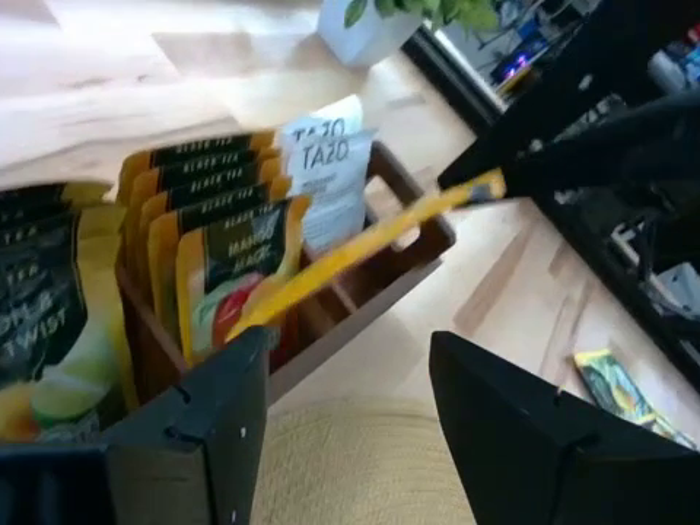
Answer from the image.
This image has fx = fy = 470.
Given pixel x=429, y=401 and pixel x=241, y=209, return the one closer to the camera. pixel x=241, y=209
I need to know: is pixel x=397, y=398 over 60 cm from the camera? no
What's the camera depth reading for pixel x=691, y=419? ~48 cm
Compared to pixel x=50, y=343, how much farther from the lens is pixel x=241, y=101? ~20 cm
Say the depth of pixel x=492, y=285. ~38 cm
